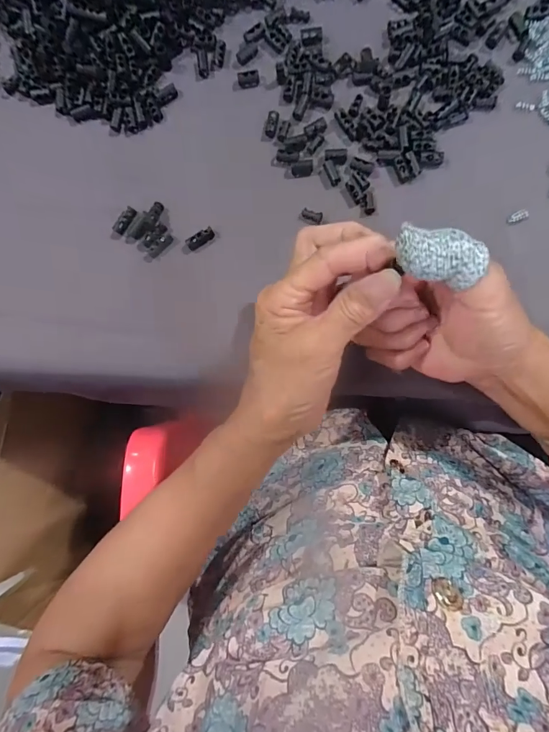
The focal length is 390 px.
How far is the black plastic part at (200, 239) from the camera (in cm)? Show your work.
Endpoints: (187, 248), (213, 230)
Actual span ≈ 2.6 cm
Span in pixels = √((213 − 187)² + (248 − 230)²) = 32 px
Distance = focal length × actual span ÷ span in pixels = 390 × 2.6 ÷ 32 = 31.7 cm
